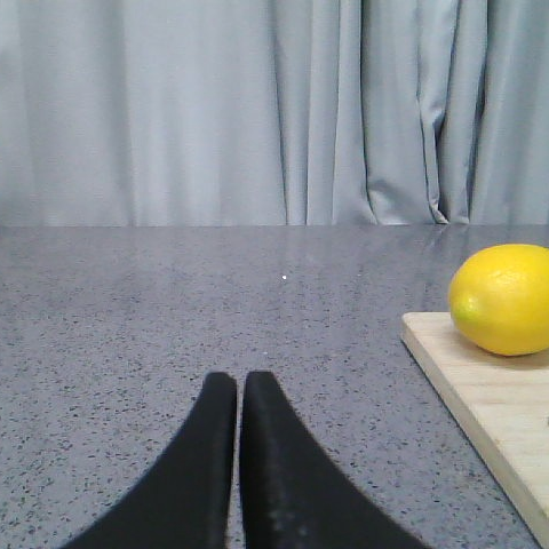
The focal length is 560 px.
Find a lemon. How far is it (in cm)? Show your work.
Location: (516, 299)
Opposite edges: (518, 244), (518, 356)
Apparent size = 356 - 244 = 112 px
True size: about 6.7 cm
Distance from the camera = focal length * true size / apparent size = 560 * 6.7 / 112 = 33.5 cm
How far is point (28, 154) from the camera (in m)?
0.695
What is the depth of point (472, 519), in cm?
23.9
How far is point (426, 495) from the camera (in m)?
0.253
